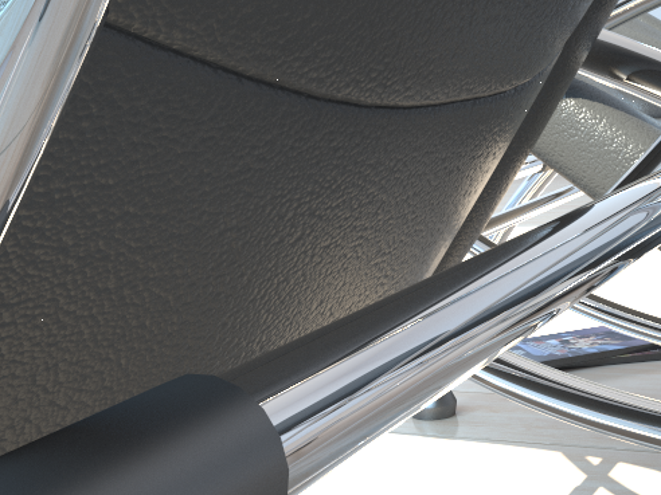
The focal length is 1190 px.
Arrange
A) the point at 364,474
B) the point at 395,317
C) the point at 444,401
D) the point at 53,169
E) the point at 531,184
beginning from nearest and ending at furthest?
the point at 395,317, the point at 53,169, the point at 364,474, the point at 531,184, the point at 444,401

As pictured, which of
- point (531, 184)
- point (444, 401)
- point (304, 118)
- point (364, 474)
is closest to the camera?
point (304, 118)

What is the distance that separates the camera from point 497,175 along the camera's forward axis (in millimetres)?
737

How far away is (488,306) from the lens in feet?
0.95

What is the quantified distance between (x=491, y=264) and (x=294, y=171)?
0.09 meters

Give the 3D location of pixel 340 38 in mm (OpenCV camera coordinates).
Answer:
(3, -61, 346)

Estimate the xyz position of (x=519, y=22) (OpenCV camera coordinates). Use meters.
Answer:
(0.07, -0.08, 0.44)

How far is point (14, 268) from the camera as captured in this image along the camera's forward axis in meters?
0.31

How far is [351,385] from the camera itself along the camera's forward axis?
0.74 ft

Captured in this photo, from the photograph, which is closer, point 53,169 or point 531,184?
point 53,169

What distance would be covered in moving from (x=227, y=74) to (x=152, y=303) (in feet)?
0.26

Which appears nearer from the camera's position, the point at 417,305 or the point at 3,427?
the point at 417,305

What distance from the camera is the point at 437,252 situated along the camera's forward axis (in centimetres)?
58

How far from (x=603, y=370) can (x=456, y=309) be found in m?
1.99

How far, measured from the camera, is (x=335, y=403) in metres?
0.22

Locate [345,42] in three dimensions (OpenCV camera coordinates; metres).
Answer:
(0.00, -0.06, 0.35)

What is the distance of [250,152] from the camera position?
13.7 inches

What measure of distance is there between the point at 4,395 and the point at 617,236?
197 mm

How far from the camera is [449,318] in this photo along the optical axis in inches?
10.7

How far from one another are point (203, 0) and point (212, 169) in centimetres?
6

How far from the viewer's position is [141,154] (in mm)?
317

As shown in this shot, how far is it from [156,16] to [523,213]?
1.03 metres

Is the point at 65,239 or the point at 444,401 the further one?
the point at 444,401
